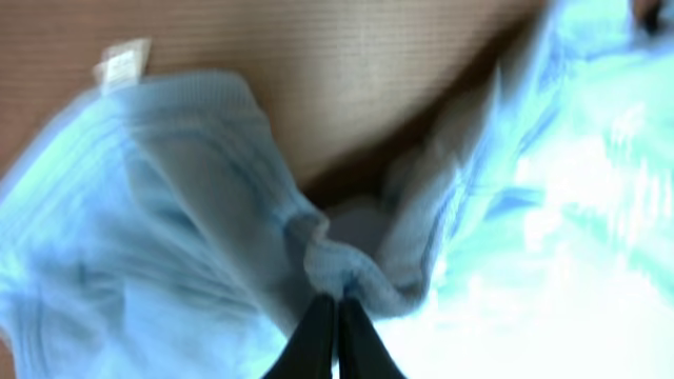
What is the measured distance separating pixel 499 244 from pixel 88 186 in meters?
0.250

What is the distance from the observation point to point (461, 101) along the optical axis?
20.1cm

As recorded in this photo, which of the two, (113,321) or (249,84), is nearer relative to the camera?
(249,84)

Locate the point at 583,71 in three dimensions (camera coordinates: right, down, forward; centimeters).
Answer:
(13.8, -6.7, 19.0)

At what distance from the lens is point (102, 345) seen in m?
0.216

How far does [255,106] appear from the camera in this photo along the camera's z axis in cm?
19.1

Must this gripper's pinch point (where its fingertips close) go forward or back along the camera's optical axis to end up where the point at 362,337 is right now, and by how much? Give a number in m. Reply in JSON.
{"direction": "back", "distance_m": 0.027}

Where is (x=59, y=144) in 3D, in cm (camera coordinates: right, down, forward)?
(-15.3, -2.5, 18.6)

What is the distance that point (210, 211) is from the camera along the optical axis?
19.1cm

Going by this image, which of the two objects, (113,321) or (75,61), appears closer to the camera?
(75,61)

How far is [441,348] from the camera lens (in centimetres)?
24.4

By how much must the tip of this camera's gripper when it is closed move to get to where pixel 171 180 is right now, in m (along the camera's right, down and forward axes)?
(-0.092, -0.039, 0.094)

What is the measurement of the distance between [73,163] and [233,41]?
11.3cm

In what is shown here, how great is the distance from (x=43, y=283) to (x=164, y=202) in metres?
0.093

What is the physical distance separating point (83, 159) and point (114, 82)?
1.86 inches

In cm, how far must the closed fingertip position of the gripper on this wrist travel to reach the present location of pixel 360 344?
3.0

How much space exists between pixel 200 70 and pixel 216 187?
0.065 m

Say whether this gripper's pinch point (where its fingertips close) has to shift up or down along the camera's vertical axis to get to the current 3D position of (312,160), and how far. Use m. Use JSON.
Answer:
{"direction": "up", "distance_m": 0.052}

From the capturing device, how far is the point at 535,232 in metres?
0.220

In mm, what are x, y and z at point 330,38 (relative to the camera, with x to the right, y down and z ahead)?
(-4, -83, 185)

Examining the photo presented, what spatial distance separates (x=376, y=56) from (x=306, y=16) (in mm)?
43

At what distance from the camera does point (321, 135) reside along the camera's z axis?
20.0 centimetres

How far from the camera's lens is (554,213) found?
218mm

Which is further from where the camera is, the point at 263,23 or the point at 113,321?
the point at 113,321

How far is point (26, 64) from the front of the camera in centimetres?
17.5
